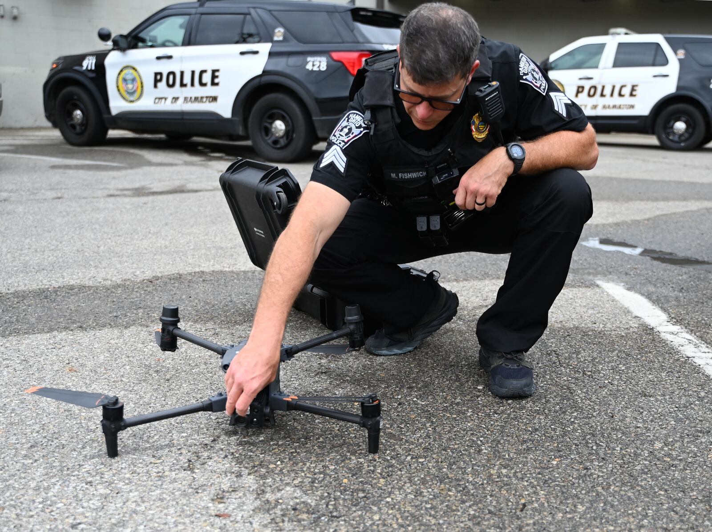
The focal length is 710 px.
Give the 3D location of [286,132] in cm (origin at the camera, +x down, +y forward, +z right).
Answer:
(-143, 761, -74)

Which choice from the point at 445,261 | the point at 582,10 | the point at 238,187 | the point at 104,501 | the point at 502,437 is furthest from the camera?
the point at 582,10

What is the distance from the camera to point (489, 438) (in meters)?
2.07

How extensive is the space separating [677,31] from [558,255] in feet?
56.2

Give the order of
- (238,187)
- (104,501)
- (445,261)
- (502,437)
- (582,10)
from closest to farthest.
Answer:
(104,501) → (502,437) → (238,187) → (445,261) → (582,10)

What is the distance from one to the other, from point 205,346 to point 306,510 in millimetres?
694

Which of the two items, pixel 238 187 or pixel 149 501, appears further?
pixel 238 187

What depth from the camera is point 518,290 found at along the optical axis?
2324 millimetres

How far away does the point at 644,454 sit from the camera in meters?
1.99

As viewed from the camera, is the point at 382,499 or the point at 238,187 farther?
the point at 238,187

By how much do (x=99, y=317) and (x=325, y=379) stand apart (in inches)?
45.5

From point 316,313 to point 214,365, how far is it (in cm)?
54

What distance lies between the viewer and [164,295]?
3354 millimetres

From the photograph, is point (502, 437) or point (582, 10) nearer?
point (502, 437)

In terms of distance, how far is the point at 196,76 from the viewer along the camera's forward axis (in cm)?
789

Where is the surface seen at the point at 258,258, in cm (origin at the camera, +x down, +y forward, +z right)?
(-3, 299, -41)

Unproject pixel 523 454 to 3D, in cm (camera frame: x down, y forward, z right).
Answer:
(52, 198, 46)

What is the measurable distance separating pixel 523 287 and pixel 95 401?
138 centimetres

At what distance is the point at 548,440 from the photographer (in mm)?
2059

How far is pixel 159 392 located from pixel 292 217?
78cm

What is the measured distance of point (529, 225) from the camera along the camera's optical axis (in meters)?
2.32

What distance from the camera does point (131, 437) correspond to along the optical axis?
2016 mm

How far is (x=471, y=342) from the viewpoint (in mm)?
2840
